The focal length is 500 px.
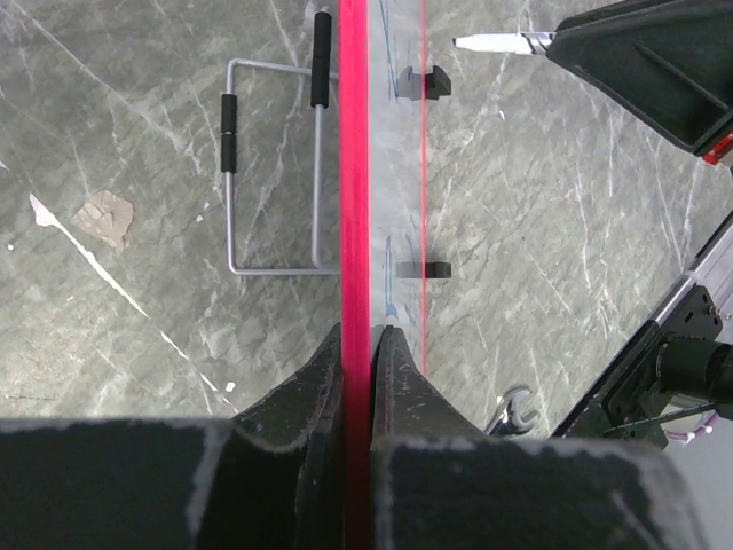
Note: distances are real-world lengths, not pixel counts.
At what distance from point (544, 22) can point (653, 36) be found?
11.99 inches

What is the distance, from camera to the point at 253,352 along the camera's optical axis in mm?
367

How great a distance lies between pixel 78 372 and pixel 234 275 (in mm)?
116

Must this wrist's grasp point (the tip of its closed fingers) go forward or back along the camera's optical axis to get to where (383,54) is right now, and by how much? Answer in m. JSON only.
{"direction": "back", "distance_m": 0.021}

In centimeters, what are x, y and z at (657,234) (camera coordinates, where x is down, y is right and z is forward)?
(-4.6, 32.7, 53.6)

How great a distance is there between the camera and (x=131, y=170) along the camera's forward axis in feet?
1.092

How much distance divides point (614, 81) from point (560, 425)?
37.1 cm

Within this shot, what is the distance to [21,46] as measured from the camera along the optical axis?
12.14 inches

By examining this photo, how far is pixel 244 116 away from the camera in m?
0.360

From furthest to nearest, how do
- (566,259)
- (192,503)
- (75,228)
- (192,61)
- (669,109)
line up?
1. (566,259)
2. (192,61)
3. (75,228)
4. (669,109)
5. (192,503)

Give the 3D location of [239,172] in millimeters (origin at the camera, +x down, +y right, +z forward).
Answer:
(-74, -90, 360)

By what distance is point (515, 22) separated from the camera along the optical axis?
45.2 cm

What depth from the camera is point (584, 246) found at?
1.613 ft

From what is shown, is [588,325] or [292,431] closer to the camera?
[292,431]

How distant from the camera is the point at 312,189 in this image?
380mm

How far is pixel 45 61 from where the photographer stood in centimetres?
31.3

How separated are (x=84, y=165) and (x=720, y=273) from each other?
26.23 inches

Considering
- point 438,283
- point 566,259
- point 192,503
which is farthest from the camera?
point 566,259

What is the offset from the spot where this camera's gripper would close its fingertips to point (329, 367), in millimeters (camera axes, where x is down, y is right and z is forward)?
(2, -9, -42)

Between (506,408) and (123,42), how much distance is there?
0.422m

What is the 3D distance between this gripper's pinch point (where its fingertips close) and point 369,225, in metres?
0.052

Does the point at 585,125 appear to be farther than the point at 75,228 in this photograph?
Yes

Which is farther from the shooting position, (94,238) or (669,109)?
(94,238)

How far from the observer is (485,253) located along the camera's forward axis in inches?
17.49

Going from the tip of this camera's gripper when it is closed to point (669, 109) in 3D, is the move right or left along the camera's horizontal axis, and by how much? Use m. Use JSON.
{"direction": "right", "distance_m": 0.136}

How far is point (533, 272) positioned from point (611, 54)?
10.88 inches

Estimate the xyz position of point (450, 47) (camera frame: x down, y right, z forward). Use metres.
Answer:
(-0.197, 0.074, 0.425)
